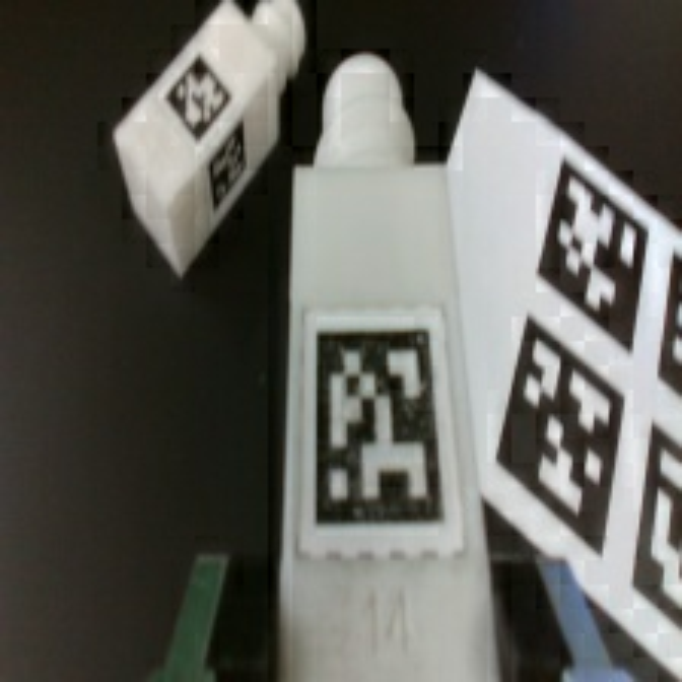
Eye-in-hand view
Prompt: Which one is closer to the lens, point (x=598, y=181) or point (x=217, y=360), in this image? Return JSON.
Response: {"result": "point (x=217, y=360)"}

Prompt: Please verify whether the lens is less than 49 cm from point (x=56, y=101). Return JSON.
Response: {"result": true}

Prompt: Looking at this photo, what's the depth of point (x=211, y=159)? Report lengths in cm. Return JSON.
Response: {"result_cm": 20}

